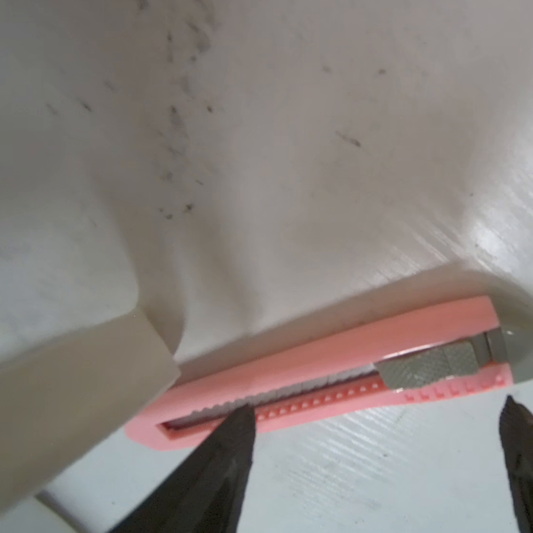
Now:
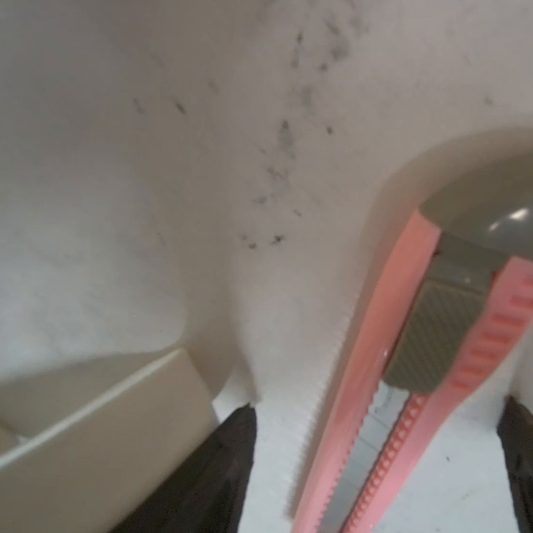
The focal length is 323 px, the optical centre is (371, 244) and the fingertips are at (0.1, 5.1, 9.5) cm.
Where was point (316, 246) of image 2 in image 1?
[221, 209]
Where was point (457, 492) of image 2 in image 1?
[390, 414]
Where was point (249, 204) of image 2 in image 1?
[159, 181]
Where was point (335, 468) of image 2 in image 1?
[273, 386]
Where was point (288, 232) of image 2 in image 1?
[196, 200]
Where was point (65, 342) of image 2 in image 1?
[27, 329]
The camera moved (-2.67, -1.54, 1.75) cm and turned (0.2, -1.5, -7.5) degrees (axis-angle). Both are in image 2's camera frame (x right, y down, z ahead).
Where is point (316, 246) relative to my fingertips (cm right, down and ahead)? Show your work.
Same point in image 1: (221, 209)
Lens distortion: small
Without the rotation = (221, 209) rotated by (-0.2, 1.5, 7.5) degrees = (237, 192)
Parallax in x = 237 − 316 = -79 px
Pixels from centre = 237 − 371 = -134 px
Depth = (focal length × move right − pixels from centre × move ahead) / parallax = (323 × (-2.67) − (-134) × 1.75) / (-79) = (-862.41 − (-234.5)) / (-79) = -627.91 / (-79) = 7.9 cm
Right of the camera = (x − centre x) × depth / focal length = (316 − 371) × 7.9 / 323 = -1.3 cm
Down from the camera = (y − centre y) × depth / focal length = (246 − 244) × 7.9 / 323 = 0.0 cm
From the fingertips = (right, down, depth) − fingertips = (-1.3, 0.0, 7.9) − (0.1, 5.1, 9.5) = (-1.4, -5.1, -1.6) cm
Would closing now pinch that exact spot? no
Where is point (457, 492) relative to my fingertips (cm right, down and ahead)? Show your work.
Same point in image 1: (390, 414)
Lens distortion: small
Without the rotation = (390, 414) rotated by (-0.2, 1.5, 7.5) degrees = (376, 417)
Parallax in x = 376 − 457 = -81 px
Pixels from centre = 376 − 371 = 5 px
Depth = (focal length × move right − pixels from centre × move ahead) / parallax = (323 × (-2.67) − 5 × 1.75) / (-81) = (-862.41 − 8.75) / (-81) = -871.16 / (-81) = 10.8 cm
Right of the camera ≈ 2.8 cm
Down from the camera ≈ 7.8 cm
From the fingertips = (right, down, depth) − fingertips = (2.8, 7.8, 10.8) − (0.1, 5.1, 9.5) = (2.7, 2.7, 1.3) cm
Would closing now pinch that exact spot? no
